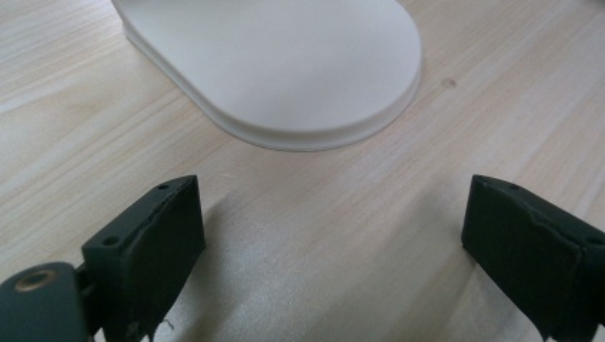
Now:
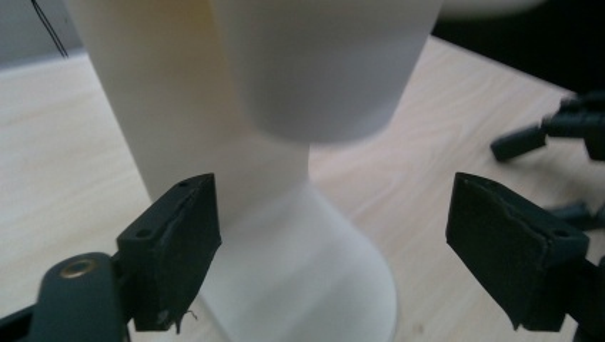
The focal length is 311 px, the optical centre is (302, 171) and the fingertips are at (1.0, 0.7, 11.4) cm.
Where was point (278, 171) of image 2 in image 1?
out of view
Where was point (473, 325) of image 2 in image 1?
[520, 77]
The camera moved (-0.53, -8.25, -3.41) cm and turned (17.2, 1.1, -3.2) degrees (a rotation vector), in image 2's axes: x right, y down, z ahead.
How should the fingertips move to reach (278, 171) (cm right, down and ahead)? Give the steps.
Match in image 1: out of view, so can't triangulate
Estimated depth ≈ 22.0 cm
Right of the camera = (x - centre x) × depth / focal length = (278 - 302) × 22.0 / 311 = -1.7 cm
Down from the camera = (y - centre y) × depth / focal length = (171 - 171) × 22.0 / 311 = 0.0 cm
Offset = (right, down, depth) - fingertips = (-1.7, 0.0, 22.0) - (1.0, 0.7, 11.4) = (-2.7, -0.7, 10.6) cm
Between the fingers? no
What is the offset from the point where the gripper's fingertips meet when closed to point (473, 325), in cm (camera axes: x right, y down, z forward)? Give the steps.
Match in image 1: (520, 77)
Lens distortion: small
Corrected for the turn = (520, 77) rotated by (-17.2, -1.1, 3.2) degrees = (505, 185)
Shift in y = 185 - 325 = -140 px
Pixels from centre = 185 - 171 = 14 px
Depth = (focal length × move down - pixels from centre × move ahead) / shift = (311 × (-8.25) - 14 × (-3.41)) / (-140) = (-2565.75 - (-47.74)) / (-140) = -2518.01 / (-140) = 18.0 cm
Right of the camera ≈ 10.0 cm
Down from the camera ≈ 9.1 cm
Offset = (right, down, depth) - fingertips = (10.0, 9.1, 18.0) - (1.0, 0.7, 11.4) = (9.0, 8.4, 6.6) cm
Between the fingers? no
